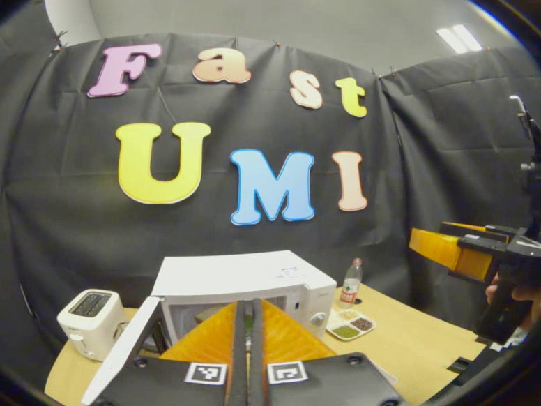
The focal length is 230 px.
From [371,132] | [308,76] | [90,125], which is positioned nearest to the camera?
[90,125]

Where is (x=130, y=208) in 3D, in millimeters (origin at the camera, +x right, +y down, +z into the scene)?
(-470, 22, 647)

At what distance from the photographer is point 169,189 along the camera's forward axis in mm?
713

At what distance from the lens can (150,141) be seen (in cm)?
69.0

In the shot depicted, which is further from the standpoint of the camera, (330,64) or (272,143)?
(330,64)

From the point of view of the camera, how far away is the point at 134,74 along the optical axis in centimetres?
66.9

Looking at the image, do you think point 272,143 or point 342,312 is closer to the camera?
point 342,312

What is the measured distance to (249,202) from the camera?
854 mm

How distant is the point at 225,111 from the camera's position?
82.5 centimetres

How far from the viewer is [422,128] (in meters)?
0.947

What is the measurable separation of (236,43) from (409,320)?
1579 millimetres

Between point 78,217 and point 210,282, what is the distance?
537 millimetres

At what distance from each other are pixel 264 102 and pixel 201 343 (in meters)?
0.993

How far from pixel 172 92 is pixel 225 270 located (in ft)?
2.573

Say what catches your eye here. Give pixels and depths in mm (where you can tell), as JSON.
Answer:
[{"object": "white microwave", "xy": [252, 276], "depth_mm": 523}, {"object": "small bottle", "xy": [351, 282], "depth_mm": 733}, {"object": "white toaster", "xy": [92, 322], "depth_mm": 311}, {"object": "wooden table", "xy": [413, 342]}]

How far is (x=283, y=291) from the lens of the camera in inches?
19.01

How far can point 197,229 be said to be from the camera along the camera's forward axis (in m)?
0.757

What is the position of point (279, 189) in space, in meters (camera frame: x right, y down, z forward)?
(0.036, -0.063, 0.905)
